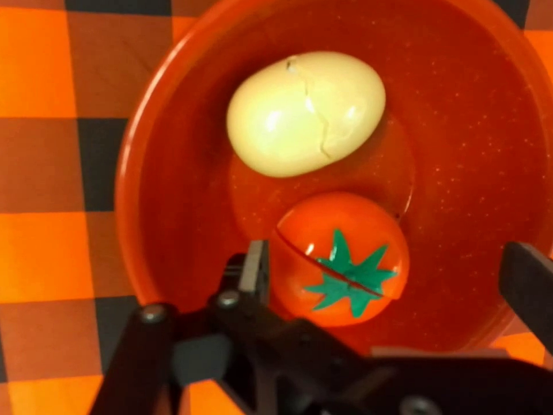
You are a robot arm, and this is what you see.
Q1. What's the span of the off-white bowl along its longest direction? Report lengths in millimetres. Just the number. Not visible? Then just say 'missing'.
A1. missing

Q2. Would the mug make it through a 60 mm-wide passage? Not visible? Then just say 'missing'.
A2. missing

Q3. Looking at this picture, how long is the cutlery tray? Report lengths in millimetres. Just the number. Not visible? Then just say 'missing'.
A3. missing

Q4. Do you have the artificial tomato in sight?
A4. yep

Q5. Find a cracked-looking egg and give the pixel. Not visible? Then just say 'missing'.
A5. (306,114)

